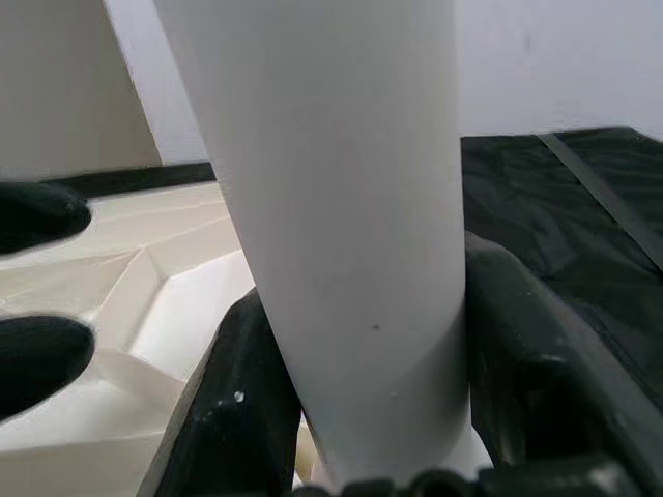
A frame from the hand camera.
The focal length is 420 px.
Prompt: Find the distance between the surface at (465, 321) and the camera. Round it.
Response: 0.07 meters.

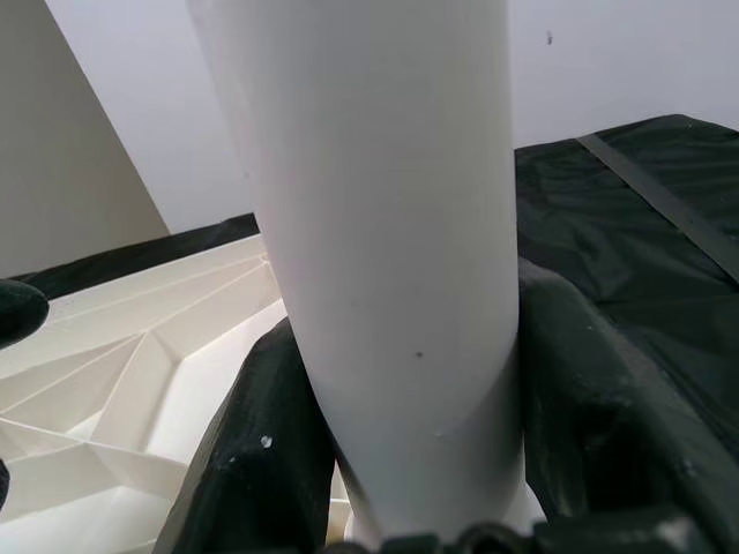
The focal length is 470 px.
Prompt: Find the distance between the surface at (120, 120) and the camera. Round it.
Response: 0.57 meters.

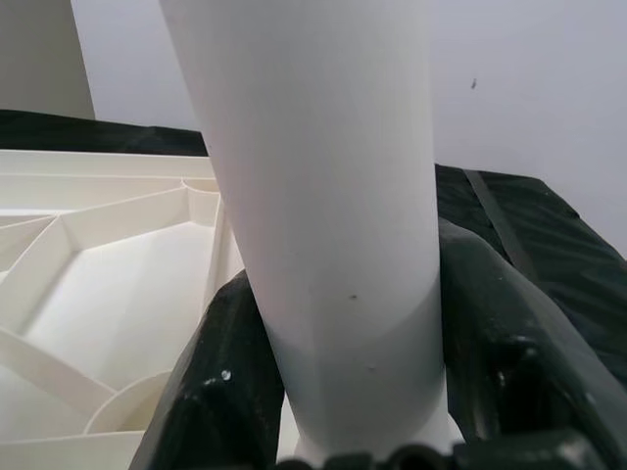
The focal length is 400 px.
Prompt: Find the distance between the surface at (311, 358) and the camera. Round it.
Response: 0.07 meters.

